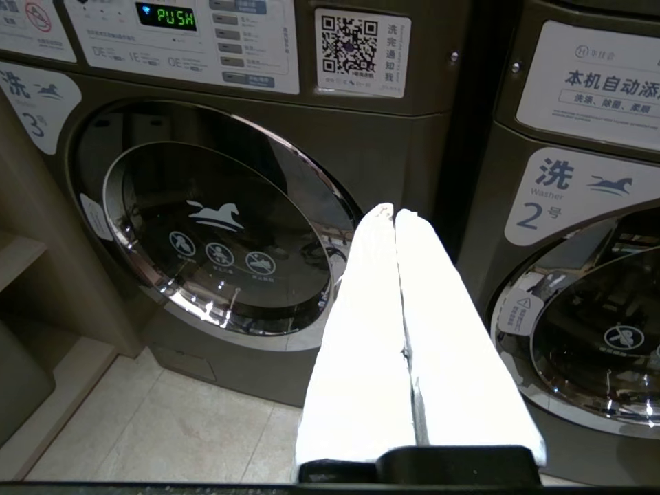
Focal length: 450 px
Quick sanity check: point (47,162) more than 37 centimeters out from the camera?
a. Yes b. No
a.
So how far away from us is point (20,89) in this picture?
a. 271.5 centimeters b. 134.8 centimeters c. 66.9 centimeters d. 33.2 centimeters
c.
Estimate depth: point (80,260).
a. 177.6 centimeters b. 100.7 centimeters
b.
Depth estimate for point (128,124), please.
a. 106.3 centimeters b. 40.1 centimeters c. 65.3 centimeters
c.
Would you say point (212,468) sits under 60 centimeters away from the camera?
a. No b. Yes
a.
